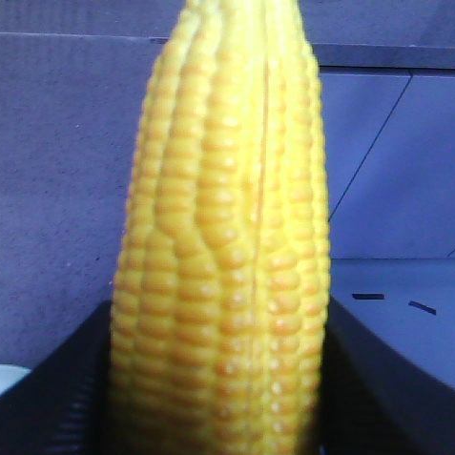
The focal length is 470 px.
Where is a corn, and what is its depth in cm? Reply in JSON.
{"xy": [223, 280], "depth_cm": 8.3}
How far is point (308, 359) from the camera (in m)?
0.092
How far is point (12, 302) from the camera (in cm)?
49.2
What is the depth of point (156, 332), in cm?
8.5
